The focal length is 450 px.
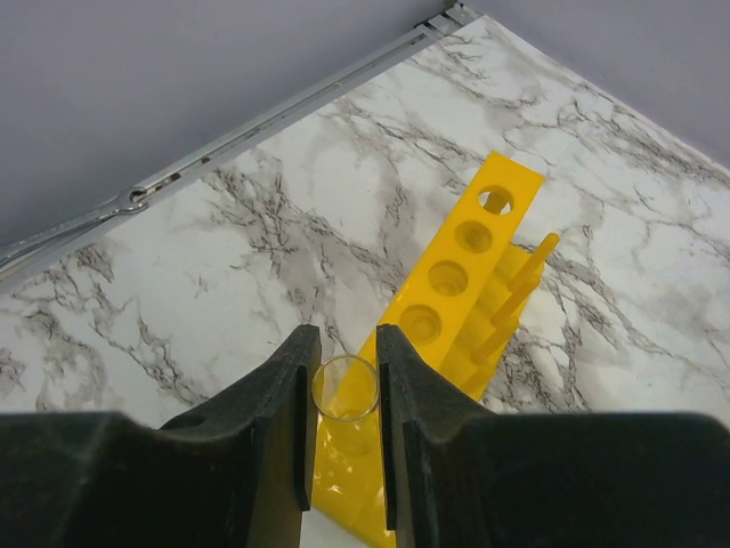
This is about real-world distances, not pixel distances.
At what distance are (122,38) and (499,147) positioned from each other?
31.7 centimetres

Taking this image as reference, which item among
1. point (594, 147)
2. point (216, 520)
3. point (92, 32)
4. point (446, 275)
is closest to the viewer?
point (216, 520)

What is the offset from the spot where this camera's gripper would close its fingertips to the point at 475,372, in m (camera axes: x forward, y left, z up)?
(0.149, -0.077, -0.044)

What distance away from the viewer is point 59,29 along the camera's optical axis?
290 millimetres

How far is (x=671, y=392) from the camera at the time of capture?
31.8cm

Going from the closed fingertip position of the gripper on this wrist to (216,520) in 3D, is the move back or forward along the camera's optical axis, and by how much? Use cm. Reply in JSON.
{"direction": "back", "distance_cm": 9.2}

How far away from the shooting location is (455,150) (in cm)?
40.9

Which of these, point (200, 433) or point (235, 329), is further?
point (235, 329)

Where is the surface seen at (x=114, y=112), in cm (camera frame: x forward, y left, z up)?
(35.3, 20.2, 13.1)

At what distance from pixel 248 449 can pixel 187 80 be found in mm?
395

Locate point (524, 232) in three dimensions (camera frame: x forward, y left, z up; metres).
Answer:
(0.373, -0.130, 0.037)

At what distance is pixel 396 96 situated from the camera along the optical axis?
43.6cm

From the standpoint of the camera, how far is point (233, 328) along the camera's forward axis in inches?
12.58

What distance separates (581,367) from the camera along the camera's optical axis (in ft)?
1.057

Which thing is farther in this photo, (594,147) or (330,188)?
(594,147)

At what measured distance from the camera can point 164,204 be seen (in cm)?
36.3

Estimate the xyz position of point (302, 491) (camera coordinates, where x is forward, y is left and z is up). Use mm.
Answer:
(104, 15, -50)

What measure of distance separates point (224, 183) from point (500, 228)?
0.770 feet

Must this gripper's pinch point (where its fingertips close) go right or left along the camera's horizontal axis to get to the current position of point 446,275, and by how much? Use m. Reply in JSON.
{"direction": "right", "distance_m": 0.049}

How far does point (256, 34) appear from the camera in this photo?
394 mm

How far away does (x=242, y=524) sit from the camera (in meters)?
0.065

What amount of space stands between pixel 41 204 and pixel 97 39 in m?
0.143

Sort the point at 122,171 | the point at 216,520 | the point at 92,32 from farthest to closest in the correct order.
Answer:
the point at 122,171 → the point at 92,32 → the point at 216,520

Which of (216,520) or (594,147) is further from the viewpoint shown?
(594,147)

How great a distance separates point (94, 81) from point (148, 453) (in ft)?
1.228

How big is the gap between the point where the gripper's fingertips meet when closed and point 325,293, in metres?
0.189

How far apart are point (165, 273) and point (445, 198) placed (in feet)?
0.762
